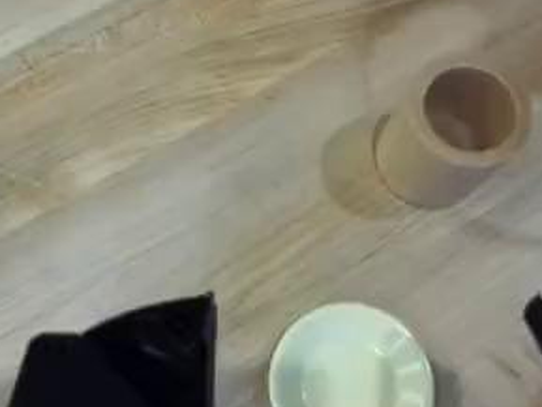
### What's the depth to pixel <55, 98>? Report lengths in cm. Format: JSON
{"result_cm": 36.8}

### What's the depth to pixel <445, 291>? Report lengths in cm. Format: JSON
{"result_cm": 35.8}

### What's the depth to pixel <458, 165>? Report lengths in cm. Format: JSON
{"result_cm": 32.0}

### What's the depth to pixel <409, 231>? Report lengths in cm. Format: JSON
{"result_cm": 36.7}

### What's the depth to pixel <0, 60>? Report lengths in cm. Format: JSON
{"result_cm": 37.1}

